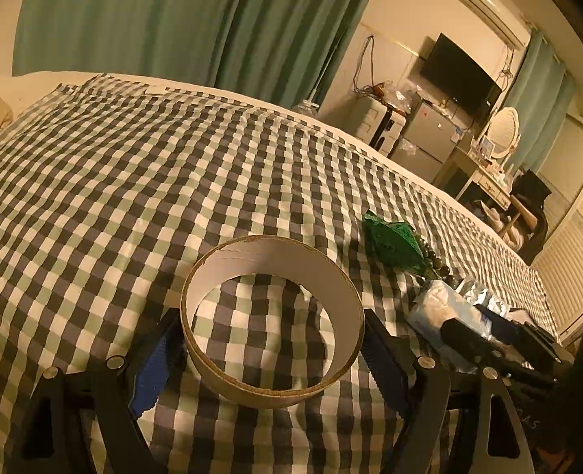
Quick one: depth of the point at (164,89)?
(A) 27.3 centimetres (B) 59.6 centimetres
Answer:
A
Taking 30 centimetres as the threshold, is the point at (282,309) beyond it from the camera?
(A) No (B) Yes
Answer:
A
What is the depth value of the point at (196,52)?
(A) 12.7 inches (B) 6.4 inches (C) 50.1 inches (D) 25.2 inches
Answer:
C
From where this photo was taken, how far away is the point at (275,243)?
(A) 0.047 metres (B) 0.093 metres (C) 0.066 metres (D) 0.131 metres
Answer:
D
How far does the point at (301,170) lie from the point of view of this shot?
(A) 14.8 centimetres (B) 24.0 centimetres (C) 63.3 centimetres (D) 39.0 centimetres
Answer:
B
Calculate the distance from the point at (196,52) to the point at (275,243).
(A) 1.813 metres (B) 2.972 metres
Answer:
A
